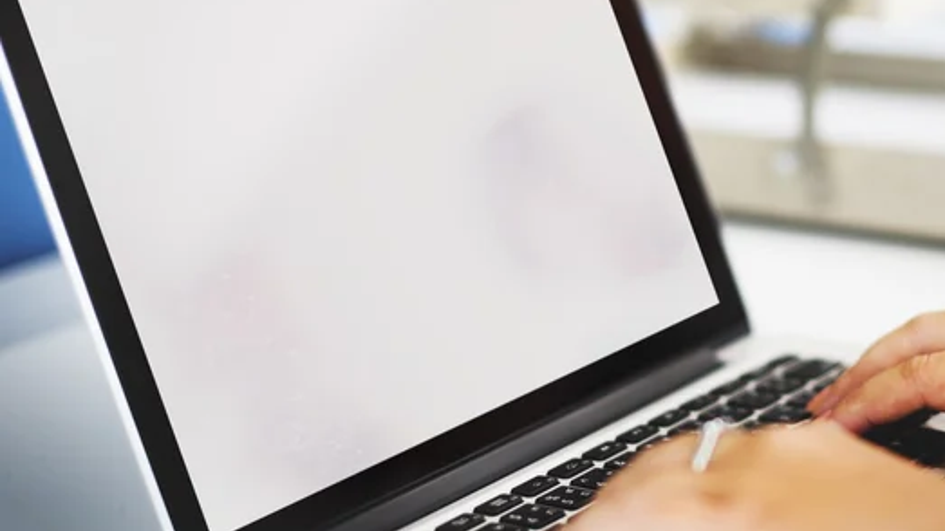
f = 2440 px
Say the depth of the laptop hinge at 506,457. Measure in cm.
87.9
